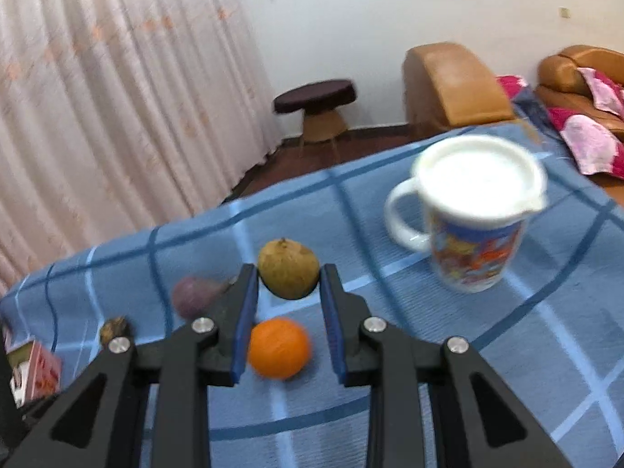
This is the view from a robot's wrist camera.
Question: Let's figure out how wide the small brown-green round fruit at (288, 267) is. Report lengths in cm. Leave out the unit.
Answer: 2.7

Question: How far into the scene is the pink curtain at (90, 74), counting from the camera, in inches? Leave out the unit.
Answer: 37.6

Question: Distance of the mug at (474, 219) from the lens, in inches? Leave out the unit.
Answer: 5.2

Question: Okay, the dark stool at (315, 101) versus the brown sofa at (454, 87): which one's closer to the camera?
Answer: brown sofa

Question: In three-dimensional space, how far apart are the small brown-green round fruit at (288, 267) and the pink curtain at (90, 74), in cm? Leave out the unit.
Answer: 138.7

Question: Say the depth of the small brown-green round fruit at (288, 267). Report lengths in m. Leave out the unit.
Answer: 0.114

